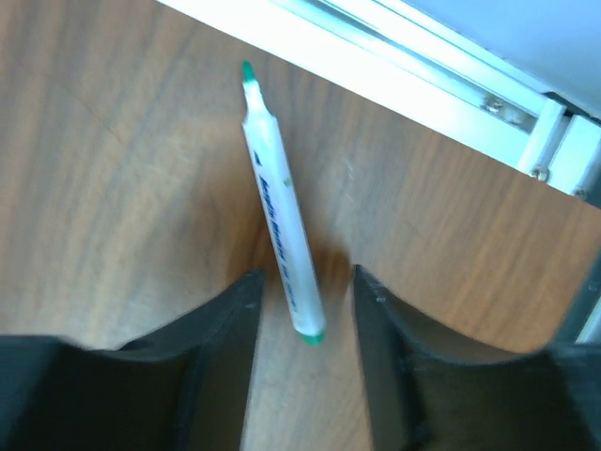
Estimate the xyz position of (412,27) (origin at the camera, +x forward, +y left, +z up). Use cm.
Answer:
(15.5, -4.4, 8.6)

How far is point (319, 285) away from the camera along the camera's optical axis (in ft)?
0.528

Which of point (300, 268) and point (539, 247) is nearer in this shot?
point (300, 268)

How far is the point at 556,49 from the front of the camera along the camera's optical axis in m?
0.160

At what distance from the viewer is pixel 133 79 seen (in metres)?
0.131

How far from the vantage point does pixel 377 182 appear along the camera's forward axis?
0.510ft

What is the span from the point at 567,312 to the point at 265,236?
0.532 feet

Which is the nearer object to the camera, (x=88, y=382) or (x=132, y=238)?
(x=88, y=382)

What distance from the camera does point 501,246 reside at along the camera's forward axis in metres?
0.173

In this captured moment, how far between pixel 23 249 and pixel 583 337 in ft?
0.872

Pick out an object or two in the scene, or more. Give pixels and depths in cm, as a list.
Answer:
- metal rail (404, 56): 15.7 cm
- green-tipped pen (280, 207): 14.1 cm

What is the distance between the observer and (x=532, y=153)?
177mm

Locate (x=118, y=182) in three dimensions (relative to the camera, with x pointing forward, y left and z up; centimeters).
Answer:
(13.8, 7.1, 1.8)

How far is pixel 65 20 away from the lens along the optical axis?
0.124m

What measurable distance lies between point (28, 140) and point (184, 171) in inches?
2.13

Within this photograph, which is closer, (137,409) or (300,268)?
(137,409)

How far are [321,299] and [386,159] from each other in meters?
0.066

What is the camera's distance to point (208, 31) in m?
0.132
